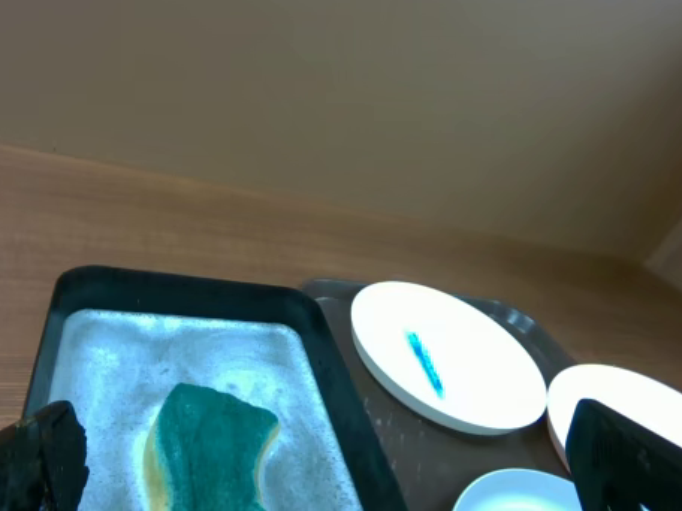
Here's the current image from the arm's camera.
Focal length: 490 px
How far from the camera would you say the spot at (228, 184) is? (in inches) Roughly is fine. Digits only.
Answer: 25
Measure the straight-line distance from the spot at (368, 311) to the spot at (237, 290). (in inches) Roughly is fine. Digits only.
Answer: 5
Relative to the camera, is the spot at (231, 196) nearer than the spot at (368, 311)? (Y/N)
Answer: N.
